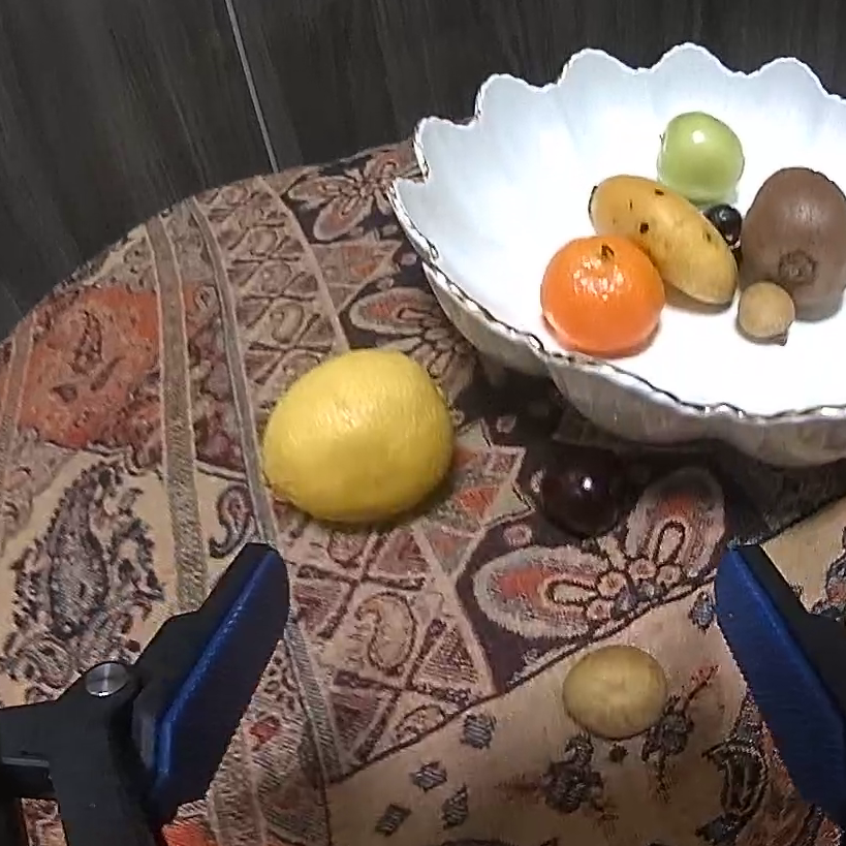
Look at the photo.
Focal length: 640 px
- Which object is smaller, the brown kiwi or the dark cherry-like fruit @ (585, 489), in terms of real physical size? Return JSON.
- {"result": "dark cherry-like fruit"}
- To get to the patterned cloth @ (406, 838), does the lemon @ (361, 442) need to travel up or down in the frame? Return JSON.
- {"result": "down"}
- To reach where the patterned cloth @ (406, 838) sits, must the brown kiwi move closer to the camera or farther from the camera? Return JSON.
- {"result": "closer"}
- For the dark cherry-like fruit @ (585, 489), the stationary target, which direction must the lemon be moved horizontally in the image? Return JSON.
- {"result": "right"}
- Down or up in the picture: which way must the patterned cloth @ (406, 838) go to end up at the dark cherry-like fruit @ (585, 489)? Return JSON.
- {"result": "up"}
